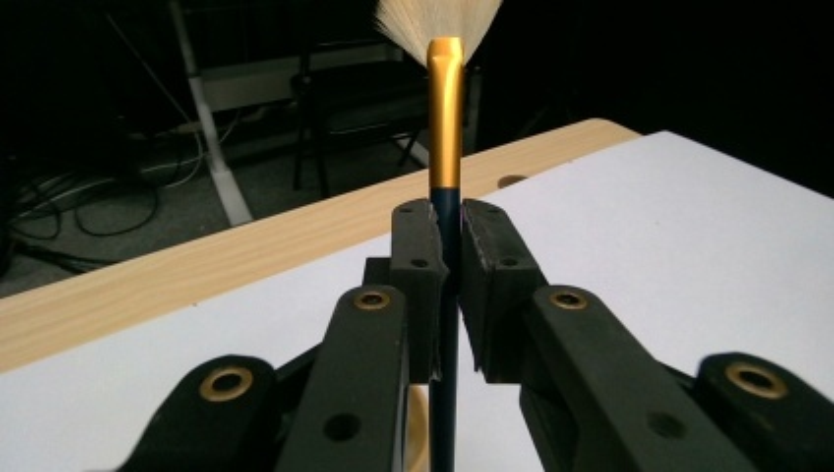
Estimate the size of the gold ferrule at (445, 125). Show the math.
True size ≈ 3.2 cm
Edges: (445, 38), (445, 187)
Apparent size = 187 − 38 = 149 px
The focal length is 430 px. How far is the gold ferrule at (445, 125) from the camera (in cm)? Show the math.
Depth = focal length × true size ÷ apparent size = 430 × 3.2 ÷ 149 = 9.2 cm
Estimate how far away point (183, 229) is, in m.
1.329
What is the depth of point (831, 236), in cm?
40.1
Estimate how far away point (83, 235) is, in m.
1.285
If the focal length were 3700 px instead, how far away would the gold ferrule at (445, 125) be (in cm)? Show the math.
Depth = focal length × true size ÷ apparent size = 3700 × 3.2 ÷ 149 = 79.5 cm
